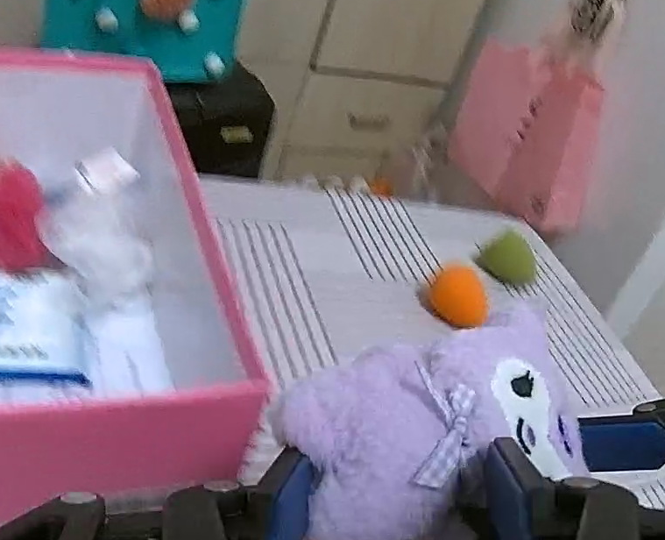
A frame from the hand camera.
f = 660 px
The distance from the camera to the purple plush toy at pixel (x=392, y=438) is 141 mm.
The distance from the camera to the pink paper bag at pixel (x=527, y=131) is 1073 mm.
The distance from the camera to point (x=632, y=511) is 84 mm.
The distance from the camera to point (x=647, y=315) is 1022 mm.
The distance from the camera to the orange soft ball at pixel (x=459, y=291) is 448 mm.
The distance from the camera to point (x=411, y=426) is 142 mm.
